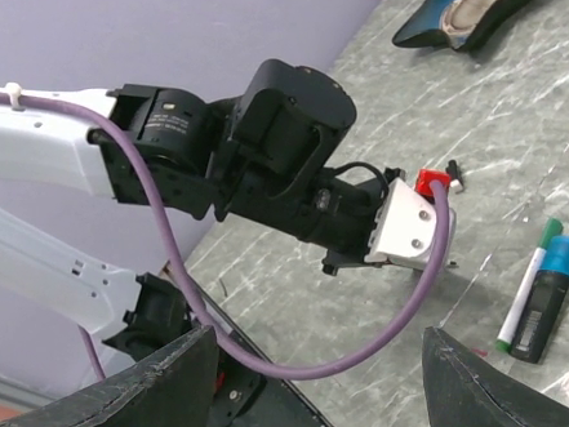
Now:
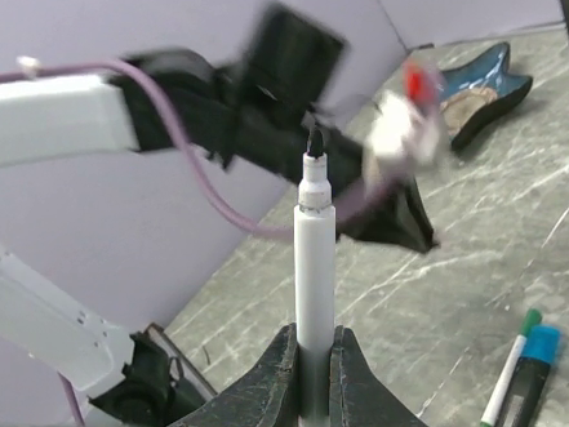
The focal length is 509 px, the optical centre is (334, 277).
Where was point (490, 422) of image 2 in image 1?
[507, 340]
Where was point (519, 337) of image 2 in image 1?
[538, 250]
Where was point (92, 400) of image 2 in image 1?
[104, 341]
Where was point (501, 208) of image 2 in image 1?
[520, 112]
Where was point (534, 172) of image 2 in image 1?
[557, 68]
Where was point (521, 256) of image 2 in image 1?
[542, 162]
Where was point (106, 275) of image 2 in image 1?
[118, 213]
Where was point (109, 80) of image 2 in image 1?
moved
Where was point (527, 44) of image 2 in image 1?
out of view
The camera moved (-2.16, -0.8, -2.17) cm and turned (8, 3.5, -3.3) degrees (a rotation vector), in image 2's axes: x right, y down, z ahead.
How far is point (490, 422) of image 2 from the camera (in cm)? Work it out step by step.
Same point in image 1: (507, 340)
Lens distortion: small
Without the rotation = (507, 340) rotated by (-8, -3.5, 3.3) degrees = (471, 421)
Shift in x = 471 - 490 = -19 px
Pixels from centre = 471 - 334 = 137 px
Depth = (focal length * move right - pixels from centre * move ahead) / shift = (509 * (-2.16) - 137 * (-2.17)) / (-19) = (-1099.44 - (-297.29)) / (-19) = -802.15 / (-19) = 42.2 cm
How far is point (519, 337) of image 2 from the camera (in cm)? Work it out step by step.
Same point in image 1: (538, 250)
Lens distortion: small
Without the rotation = (538, 250) rotated by (-8, -3.5, 3.3) degrees = (503, 332)
Shift in x = 503 - 519 = -16 px
Pixels from centre = 503 - 334 = 169 px
Depth = (focal length * move right - pixels from centre * move ahead) / shift = (509 * (-2.16) - 169 * (-2.17)) / (-16) = (-1099.44 - (-366.73)) / (-16) = -732.71 / (-16) = 45.8 cm
